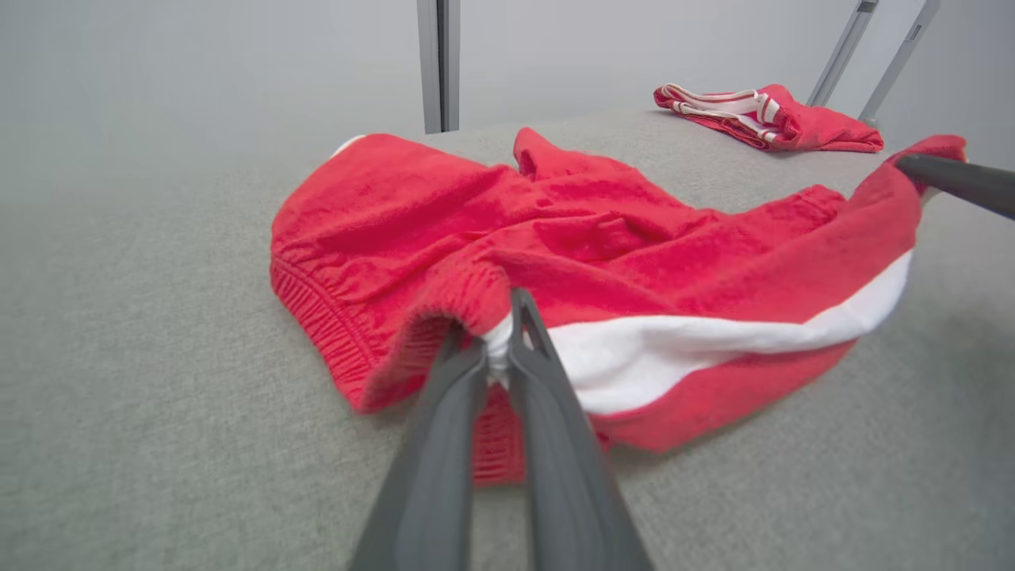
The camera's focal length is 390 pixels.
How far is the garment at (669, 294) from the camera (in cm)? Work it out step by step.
Real size: about 27.7 cm
Edges: (270, 266), (889, 310)
Apparent size = sqrt((889 - 270)^2 + (310 - 266)^2) = 621 px
Distance = focal length * real size / apparent size = 390 * 27.7 / 621 = 17.4 cm
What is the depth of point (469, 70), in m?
0.65
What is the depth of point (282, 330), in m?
0.18
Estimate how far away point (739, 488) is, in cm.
14.8
